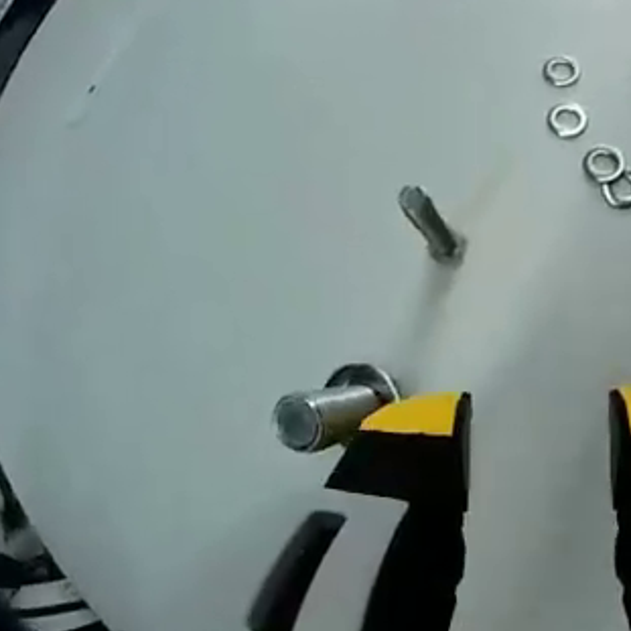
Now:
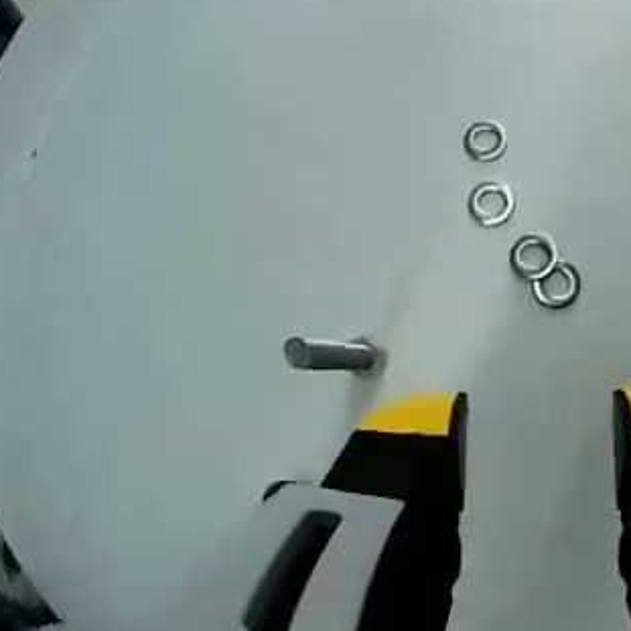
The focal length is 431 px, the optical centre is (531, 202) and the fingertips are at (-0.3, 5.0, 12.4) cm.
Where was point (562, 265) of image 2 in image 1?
[628, 172]
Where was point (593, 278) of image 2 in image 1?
out of view
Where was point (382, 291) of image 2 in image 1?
[461, 196]
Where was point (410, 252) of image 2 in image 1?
[492, 158]
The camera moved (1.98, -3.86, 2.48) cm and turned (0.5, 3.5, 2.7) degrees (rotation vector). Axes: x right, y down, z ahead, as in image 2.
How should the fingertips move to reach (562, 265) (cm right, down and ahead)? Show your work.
In image 1: (628, 172)
Lens distortion: small
With the camera's turn undone = (628, 172) rotated by (-0.5, -3.5, -2.7) degrees = (599, 172)
Disparity in y = 172 - 265 = -93 px
Pixels from centre = 172 - 202 = -30 px
Depth = (focal length * move down - pixels from centre * move ahead) / disparity = (431 * (-3.86) - (-30) * 2.48) / (-93) = (-1663.66 - (-74.4)) / (-93) = -1589.26 / (-93) = 17.1 cm
Right of the camera = (x - centre x) * depth / focal length = (562 - 531) * 17.1 / 431 = 1.2 cm
Down from the camera = (y - centre y) * depth / focal length = (265 - 202) * 17.1 / 431 = 2.5 cm
Offset = (right, down, depth) - fingertips = (1.2, 2.5, 17.1) - (-0.3, 5.0, 12.4) = (1.5, -2.5, 4.7) cm
Between the fingers? no
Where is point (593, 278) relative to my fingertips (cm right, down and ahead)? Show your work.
In image 1: out of view, so can't triangulate
Depth ≈ 17.4 cm
Right of the camera = (x - centre x) * depth / focal length = (593 - 531) * 17.4 / 431 = 2.5 cm
Down from the camera = (y - centre y) * depth / focal length = (278 - 202) * 17.4 / 431 = 3.1 cm
Offset = (right, down, depth) - fingertips = (2.5, 3.1, 17.4) - (-0.3, 5.0, 12.4) = (2.8, -1.9, 5.0) cm
Between the fingers? no
